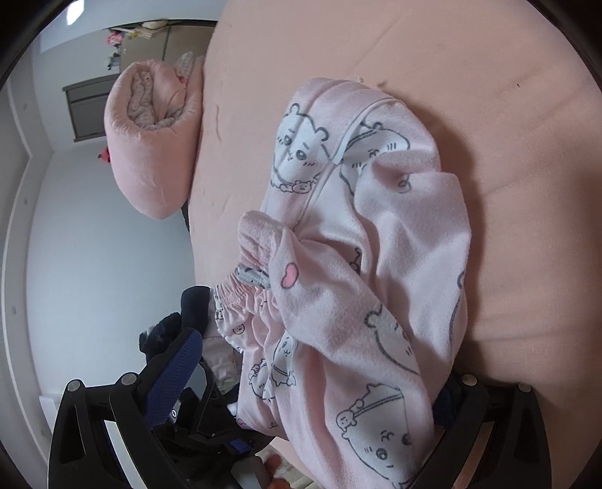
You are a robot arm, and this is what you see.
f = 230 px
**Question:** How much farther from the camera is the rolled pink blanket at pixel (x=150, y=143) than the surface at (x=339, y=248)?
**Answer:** 44.0 cm.

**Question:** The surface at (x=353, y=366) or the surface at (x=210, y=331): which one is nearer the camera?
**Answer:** The surface at (x=353, y=366).

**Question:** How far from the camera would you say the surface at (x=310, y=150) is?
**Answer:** 9.0 cm.

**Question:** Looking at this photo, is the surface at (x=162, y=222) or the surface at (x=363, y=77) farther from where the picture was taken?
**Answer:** The surface at (x=162, y=222).

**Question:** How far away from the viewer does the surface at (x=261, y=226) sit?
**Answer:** 10.0 cm.

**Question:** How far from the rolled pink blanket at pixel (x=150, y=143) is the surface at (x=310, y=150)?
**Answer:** 71.3 cm.

